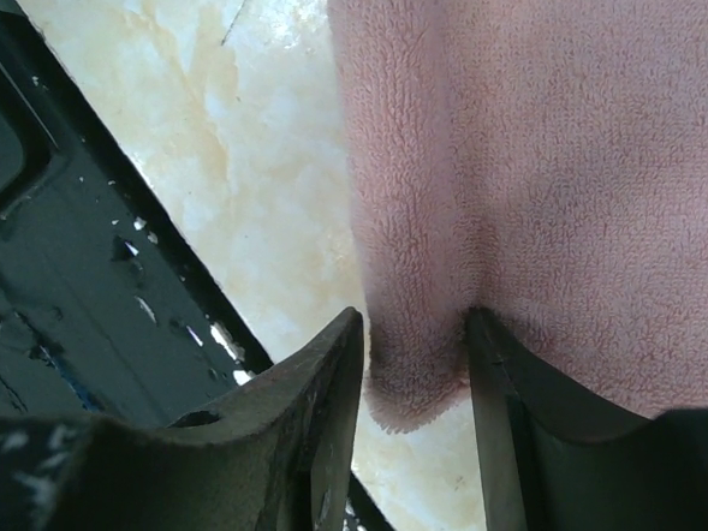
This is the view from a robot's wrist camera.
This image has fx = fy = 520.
What's the straight-line gap from fingertip to the salmon towel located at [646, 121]? Round it.
8 cm

